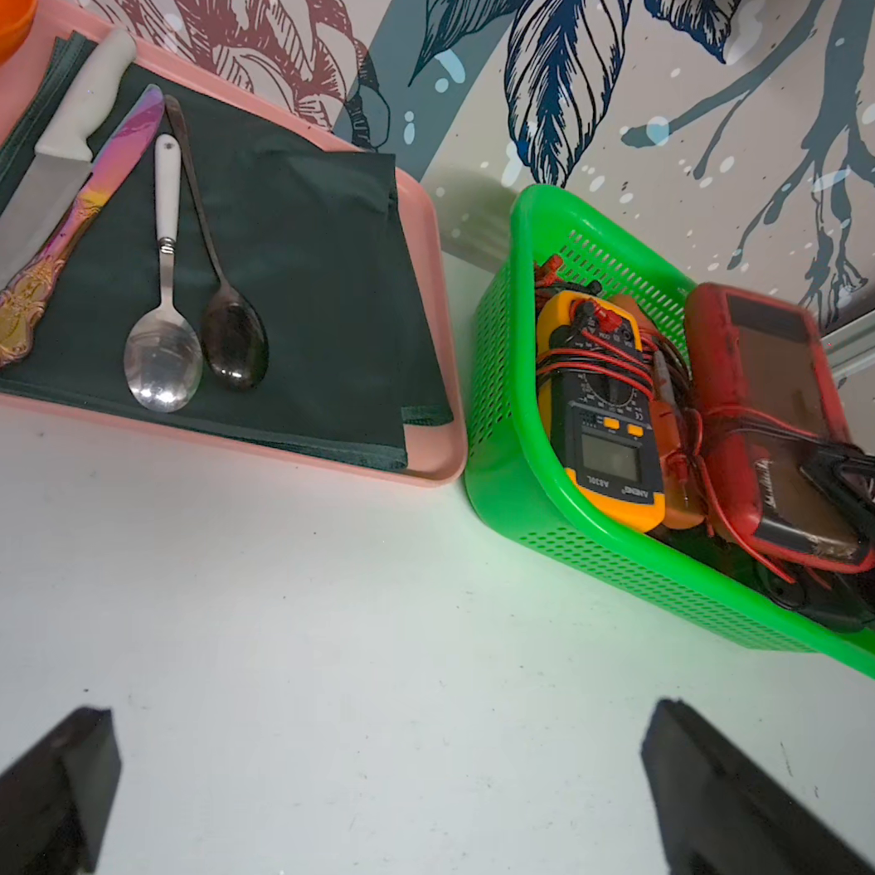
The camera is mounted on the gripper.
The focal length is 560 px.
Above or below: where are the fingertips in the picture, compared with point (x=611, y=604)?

Below.

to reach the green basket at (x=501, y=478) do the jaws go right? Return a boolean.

True

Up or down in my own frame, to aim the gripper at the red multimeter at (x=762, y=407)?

Down.

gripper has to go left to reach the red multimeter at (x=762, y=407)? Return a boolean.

False

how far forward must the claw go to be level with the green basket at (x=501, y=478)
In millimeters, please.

Approx. 211 mm.

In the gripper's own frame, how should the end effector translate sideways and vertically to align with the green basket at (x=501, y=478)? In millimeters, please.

68 mm to the right and 91 mm down.

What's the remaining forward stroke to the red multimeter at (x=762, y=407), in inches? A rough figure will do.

Approx. 10 in.

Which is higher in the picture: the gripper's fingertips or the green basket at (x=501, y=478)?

The green basket at (x=501, y=478).

